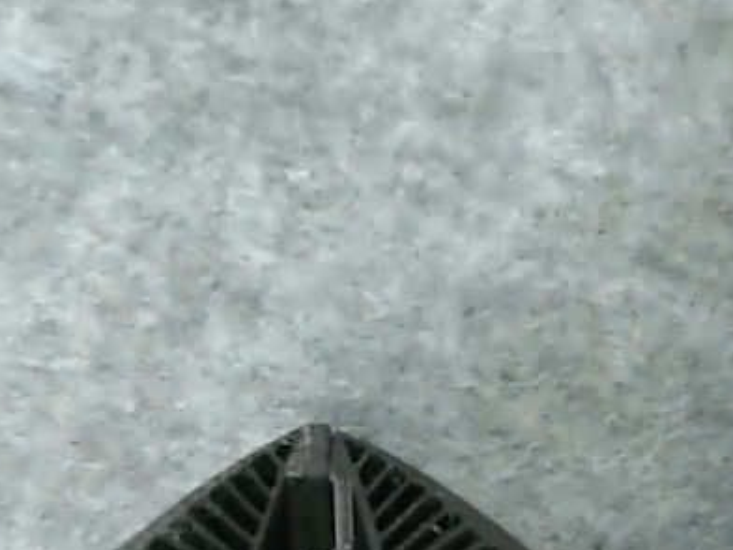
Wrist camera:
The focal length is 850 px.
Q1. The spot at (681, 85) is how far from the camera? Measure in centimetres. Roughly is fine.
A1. I'd estimate 12 centimetres.

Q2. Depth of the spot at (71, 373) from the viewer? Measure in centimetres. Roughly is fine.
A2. It's roughly 12 centimetres from the lens.

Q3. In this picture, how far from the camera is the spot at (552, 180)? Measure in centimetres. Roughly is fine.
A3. 12 centimetres, roughly.

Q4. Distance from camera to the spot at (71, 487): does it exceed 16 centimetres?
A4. No.

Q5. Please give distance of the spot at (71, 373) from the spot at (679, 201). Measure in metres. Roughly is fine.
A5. ~0.09 metres

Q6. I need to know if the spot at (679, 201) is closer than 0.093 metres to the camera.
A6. No.

